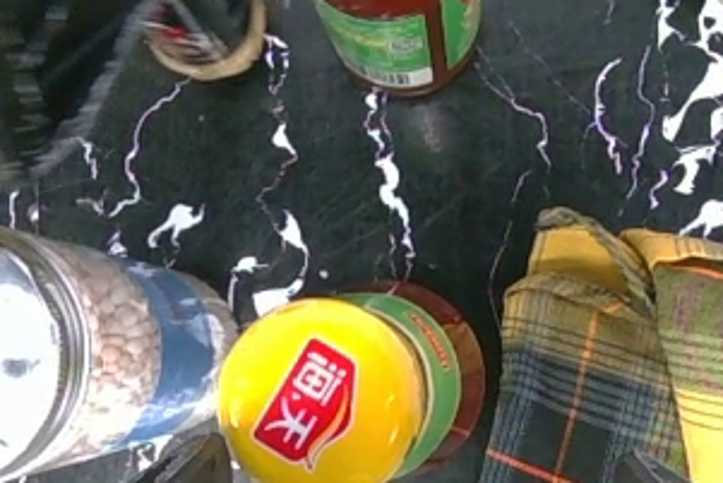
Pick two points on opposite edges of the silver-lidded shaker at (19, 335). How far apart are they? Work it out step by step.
True size ≈ 5.2 cm
Edges: (14, 231), (27, 473)
Size in pixels = √((27 − 14)² + (473 − 231)²) = 242 px
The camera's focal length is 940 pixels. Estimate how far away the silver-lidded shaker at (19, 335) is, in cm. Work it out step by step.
Depth = focal length × true size / size in pixels = 940 × 5.2 / 242 = 20.2 cm
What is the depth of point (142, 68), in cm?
34.3
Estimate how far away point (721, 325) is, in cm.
28.5
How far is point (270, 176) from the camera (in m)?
0.340
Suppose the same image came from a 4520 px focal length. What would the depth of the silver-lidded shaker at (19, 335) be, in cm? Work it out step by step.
Depth = focal length × true size / size in pixels = 4520 × 5.2 / 242 = 97.1 cm
